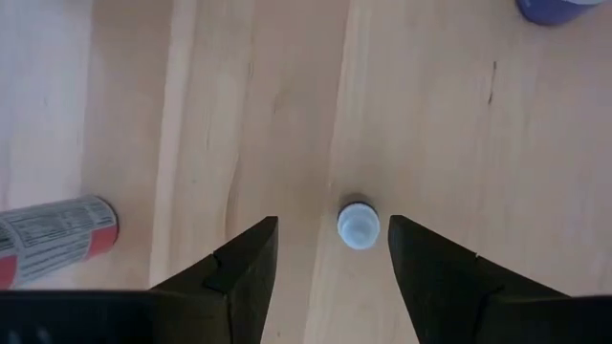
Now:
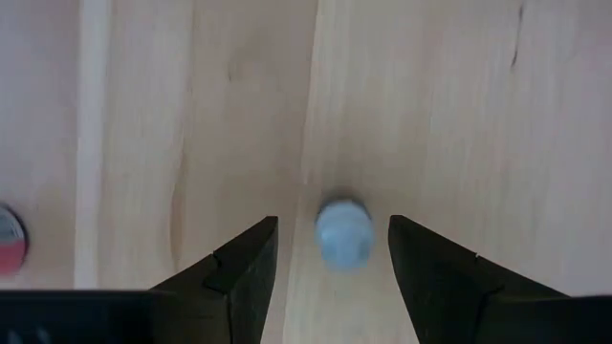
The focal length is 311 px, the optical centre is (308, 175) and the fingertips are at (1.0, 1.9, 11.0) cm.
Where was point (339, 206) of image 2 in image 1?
[354, 206]
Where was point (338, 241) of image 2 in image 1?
[355, 232]
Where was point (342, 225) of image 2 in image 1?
[357, 220]
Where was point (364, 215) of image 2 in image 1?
[373, 213]
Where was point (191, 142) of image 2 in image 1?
[244, 157]
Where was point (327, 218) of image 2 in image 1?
[346, 215]
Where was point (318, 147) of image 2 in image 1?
[340, 161]
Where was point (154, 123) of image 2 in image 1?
[216, 142]
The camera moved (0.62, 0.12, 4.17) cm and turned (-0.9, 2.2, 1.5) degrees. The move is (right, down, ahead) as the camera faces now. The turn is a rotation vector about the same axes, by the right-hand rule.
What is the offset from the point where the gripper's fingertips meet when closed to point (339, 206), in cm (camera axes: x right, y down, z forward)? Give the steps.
In image 1: (354, 206)
Lens distortion: small
With the camera's turn undone = (354, 206) rotated by (0.9, -2.2, -1.5) degrees = (343, 200)
Shift in y = 200 - 206 = -6 px, too small to triangulate
Depth ≈ 10.0 cm
Right of the camera = (x - centre x) × depth / focal length = (339 - 308) × 10.0 / 311 = 1.0 cm
Down from the camera = (y - centre y) × depth / focal length = (206 - 175) × 10.0 / 311 = 1.0 cm
From the fingertips = (right, down, depth) - fingertips = (1.0, 1.0, 10.0) - (1.0, 1.9, 11.0) = (0.0, -0.9, -1.0) cm
Between the fingers? maybe
